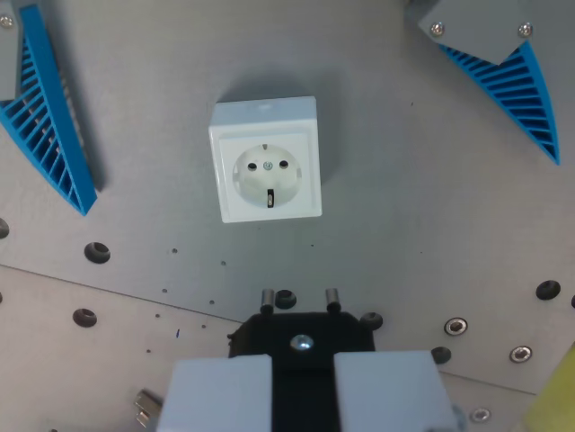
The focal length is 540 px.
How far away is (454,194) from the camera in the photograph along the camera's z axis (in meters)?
0.370

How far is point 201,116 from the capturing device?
0.345m

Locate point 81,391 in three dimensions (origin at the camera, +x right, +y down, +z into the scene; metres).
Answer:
(-0.174, 0.142, 0.457)

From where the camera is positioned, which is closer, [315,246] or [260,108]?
[260,108]

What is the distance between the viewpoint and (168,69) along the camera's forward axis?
1.089ft

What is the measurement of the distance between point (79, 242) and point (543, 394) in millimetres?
404

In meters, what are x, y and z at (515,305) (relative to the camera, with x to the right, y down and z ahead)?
(0.170, 0.064, 0.414)

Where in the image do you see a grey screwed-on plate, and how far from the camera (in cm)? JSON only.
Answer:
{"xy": [476, 26], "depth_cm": 28.3}

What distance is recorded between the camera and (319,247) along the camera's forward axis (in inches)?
15.37

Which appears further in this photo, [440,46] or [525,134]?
[525,134]

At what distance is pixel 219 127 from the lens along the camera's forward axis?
0.300 meters

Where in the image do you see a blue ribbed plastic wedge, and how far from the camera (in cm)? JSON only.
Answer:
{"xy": [49, 126], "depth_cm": 32.7}

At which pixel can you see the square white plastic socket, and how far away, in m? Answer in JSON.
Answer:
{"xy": [266, 159], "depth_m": 0.322}

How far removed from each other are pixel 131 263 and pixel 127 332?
6.5 cm

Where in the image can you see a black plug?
[301, 328]

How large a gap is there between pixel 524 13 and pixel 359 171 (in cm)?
13.3

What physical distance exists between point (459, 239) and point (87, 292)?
0.903ft

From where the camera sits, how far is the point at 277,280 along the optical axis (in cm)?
40.4

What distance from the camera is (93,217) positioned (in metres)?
0.379

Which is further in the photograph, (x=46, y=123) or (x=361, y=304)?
(x=361, y=304)

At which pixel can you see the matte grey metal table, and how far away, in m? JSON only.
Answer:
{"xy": [404, 198], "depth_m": 0.372}

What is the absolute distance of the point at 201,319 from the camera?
1.380 ft
